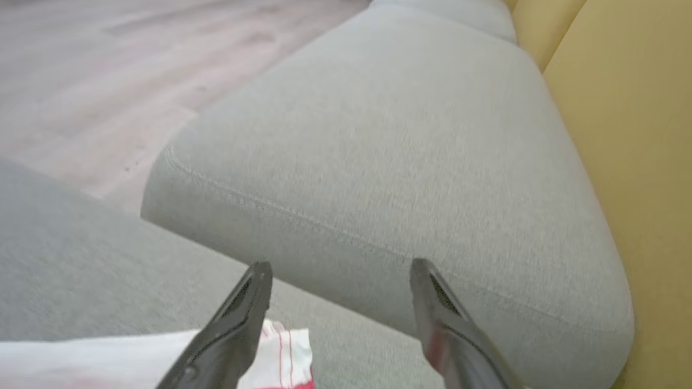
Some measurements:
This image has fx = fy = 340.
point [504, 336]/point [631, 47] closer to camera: Point [504, 336].
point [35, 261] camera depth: 185 millimeters.
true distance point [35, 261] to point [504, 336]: 369 millimeters.
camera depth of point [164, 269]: 206 millimeters.
